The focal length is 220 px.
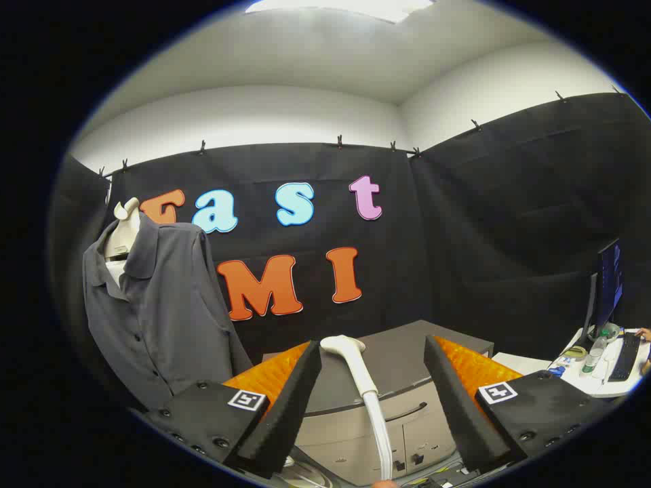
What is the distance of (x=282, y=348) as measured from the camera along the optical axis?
970 millimetres

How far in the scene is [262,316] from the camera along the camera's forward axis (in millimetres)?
977

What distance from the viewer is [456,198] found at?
115.3 centimetres

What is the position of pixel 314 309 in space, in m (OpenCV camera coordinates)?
(-0.066, 0.374, 1.074)

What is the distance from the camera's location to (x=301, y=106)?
1536mm

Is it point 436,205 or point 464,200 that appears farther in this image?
point 436,205

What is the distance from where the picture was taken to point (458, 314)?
1124 mm

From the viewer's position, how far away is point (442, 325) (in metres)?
1.23

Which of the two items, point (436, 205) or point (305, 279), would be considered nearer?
point (305, 279)

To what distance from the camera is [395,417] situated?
27.2 cm

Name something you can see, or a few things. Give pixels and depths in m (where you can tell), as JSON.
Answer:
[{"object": "grey cabinet", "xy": [397, 396], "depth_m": 0.312}, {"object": "white mannequin torso", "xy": [123, 234]}, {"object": "white desk", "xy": [599, 379]}, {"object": "monitor", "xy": [609, 281]}, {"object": "grey button-up shirt", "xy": [154, 312]}, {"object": "white garment steamer", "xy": [364, 387]}]

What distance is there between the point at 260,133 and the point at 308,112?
48.1 cm

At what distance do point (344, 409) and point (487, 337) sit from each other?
1105 millimetres

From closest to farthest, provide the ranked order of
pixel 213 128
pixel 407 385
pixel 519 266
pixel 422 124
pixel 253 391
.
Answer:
pixel 253 391 < pixel 407 385 < pixel 519 266 < pixel 213 128 < pixel 422 124

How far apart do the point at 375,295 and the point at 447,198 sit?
2.711ft

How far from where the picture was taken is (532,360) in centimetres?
28.3

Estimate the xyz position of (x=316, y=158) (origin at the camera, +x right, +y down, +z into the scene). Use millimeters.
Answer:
(-73, -571, 1213)

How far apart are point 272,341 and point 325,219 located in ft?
2.48
